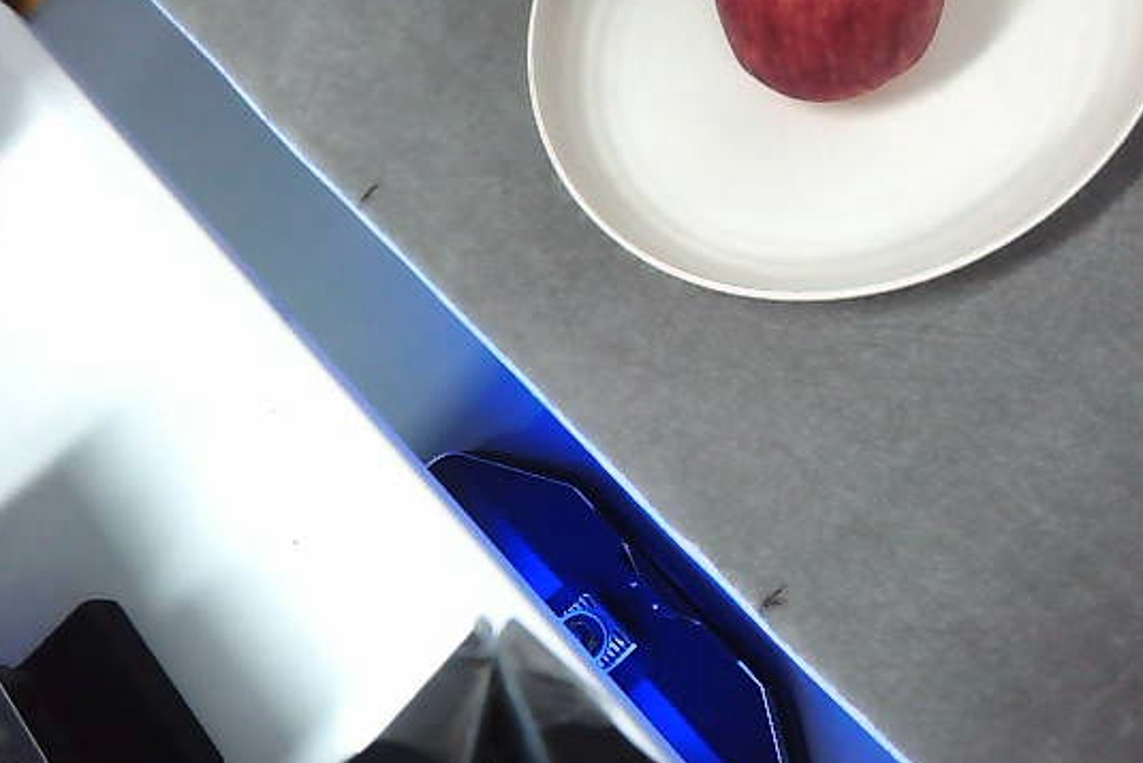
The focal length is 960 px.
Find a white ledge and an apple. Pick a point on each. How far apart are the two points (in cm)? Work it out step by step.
White ledge: pixel (120, 447), depth ≈ 39.2 cm
Apple: pixel (832, 16), depth ≈ 27.5 cm
Offset across the image ≈ 27.6 cm
Depth offset = 39.2 - 27.5 = 11.7 cm
Straight-line distance = √(offset across the image² + depth offset²) = √(27.6² + 11.7²) = 30.0 cm
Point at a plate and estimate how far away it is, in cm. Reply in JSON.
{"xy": [738, 189], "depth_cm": 33.2}
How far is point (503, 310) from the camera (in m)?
0.357
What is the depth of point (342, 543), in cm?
35.8
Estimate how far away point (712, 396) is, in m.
0.328
